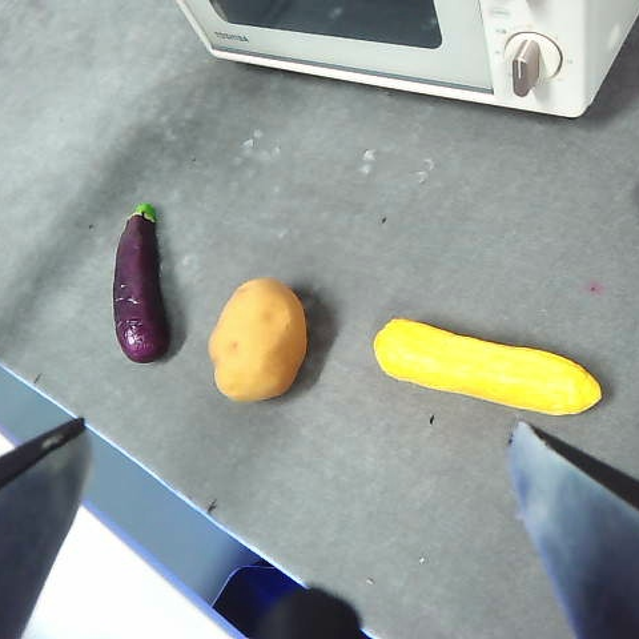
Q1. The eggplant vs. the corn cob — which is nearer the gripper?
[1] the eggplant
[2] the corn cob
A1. 2

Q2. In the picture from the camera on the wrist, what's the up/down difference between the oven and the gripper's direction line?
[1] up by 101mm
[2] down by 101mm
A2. 1

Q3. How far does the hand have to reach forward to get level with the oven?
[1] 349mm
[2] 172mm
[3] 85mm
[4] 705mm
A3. 1

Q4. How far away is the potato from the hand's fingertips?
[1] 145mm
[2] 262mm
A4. 2

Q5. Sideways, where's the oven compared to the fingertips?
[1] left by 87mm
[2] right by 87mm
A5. 2

